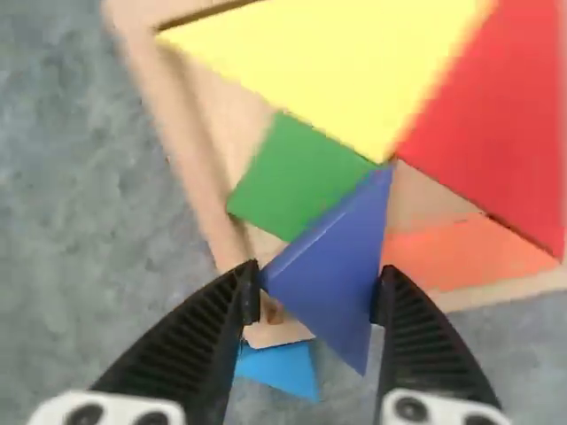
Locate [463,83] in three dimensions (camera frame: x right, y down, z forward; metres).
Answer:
(0.052, -0.035, 0.114)

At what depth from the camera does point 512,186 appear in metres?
0.13

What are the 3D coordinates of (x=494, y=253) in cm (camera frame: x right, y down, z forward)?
(7.5, 1.6, 14.0)

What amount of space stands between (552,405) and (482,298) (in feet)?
0.31

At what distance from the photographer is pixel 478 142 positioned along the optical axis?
0.398 feet

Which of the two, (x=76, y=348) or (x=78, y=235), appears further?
(x=76, y=348)

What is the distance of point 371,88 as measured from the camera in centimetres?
11.4

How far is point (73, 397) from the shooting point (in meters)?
0.07

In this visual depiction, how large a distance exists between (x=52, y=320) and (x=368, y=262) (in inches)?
4.79

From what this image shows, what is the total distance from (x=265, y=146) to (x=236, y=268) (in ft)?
0.12

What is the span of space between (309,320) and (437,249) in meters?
0.05

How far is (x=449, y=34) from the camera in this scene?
0.11 metres

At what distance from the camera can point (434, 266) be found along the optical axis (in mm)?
141

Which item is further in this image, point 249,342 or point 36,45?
point 249,342

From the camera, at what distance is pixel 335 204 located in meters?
0.13

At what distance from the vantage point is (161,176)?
0.13 metres

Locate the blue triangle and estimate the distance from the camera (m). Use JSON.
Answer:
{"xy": [332, 266], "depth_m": 0.122}

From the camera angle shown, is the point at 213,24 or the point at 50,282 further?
the point at 50,282

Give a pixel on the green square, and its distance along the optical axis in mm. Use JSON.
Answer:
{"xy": [297, 176], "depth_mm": 124}
